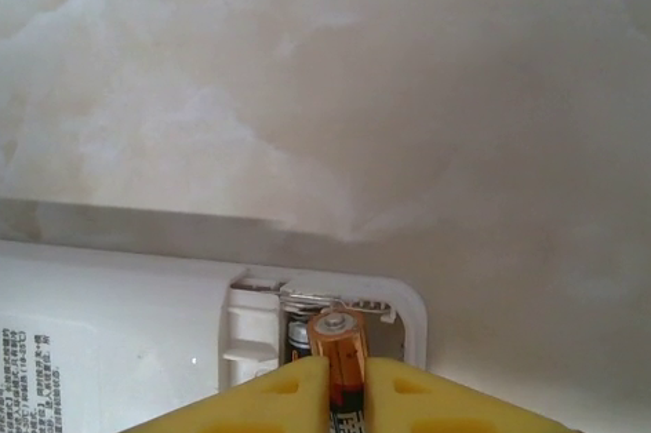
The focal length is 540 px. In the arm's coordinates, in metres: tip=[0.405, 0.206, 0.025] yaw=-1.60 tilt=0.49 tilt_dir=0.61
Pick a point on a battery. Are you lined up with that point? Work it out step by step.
Battery: at (338, 337)
Going straight down, the gripper lands at: (350, 385)
Offset right in the picture ~ -0.001 m
Offset up in the picture ~ 0.010 m
Picture right, in the arm's axes = (cos(yaw), sin(yaw)) = (cos(-1.60), sin(-1.60)) = (-0.029, -1.000)
Picture up, in the arm's axes = (-sin(yaw), cos(yaw)) = (1.000, -0.029)
Move = offset right * picture right + offset up * picture up = -0.001 * (-0.029, -1.000) + 0.010 * (1.000, -0.029) = (0.010, 0.001) m
New position = tip + move = (0.405, 0.206) + (0.010, 0.001) = (0.415, 0.207) m
Distance to move = sqrt(0.010**2 + 0.001**2) = 0.010 m
Lined up (within 0.02 m)? 0.010 < 0.02, so yes
